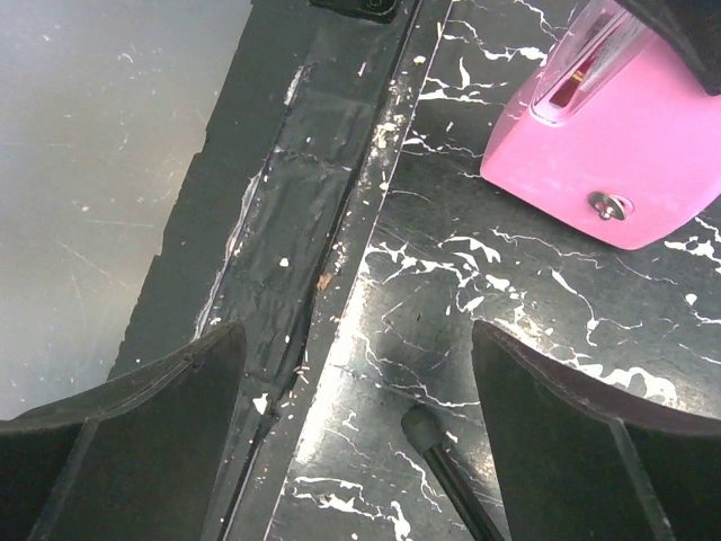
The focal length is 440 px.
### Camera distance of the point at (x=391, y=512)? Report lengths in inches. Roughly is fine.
11 inches

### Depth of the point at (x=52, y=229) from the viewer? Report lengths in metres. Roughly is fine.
0.34 metres

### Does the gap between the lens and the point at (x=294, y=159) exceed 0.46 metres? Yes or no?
no

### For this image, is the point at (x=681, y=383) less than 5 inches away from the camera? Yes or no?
no

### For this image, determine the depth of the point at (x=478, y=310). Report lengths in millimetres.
279 millimetres

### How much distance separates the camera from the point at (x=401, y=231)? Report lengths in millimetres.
294 millimetres

